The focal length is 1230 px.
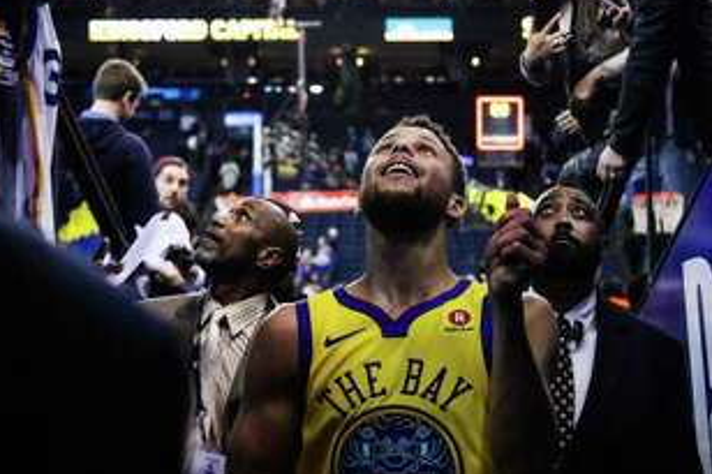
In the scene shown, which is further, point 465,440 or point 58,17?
point 58,17

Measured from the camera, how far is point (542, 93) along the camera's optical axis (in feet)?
85.0

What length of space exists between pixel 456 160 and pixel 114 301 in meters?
2.84

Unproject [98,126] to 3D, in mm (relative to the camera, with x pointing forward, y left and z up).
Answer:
(6295, 1319, 568)

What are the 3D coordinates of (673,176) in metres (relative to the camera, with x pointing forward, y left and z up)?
(4.29, -1.11, 0.21)

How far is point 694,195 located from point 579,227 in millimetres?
415

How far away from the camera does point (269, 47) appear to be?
30079mm

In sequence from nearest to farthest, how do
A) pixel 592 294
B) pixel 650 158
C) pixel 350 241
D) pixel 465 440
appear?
pixel 465 440, pixel 592 294, pixel 650 158, pixel 350 241

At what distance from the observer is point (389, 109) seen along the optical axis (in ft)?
100

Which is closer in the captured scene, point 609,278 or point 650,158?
point 650,158

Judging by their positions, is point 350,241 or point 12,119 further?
point 350,241

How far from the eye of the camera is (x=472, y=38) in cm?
2792

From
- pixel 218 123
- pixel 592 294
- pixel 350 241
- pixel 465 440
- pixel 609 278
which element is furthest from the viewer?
pixel 218 123

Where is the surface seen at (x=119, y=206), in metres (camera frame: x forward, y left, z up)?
(6.27, 1.20, 0.15)

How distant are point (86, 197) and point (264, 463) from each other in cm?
316

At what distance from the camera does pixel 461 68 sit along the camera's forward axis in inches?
1169

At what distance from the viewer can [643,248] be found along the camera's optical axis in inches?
207

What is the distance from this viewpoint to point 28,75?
4.48 m

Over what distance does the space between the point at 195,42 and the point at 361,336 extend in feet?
88.2

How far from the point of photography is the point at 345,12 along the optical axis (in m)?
28.4

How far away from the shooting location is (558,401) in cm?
333

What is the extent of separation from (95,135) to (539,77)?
2.37 m

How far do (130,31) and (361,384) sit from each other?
2538 cm
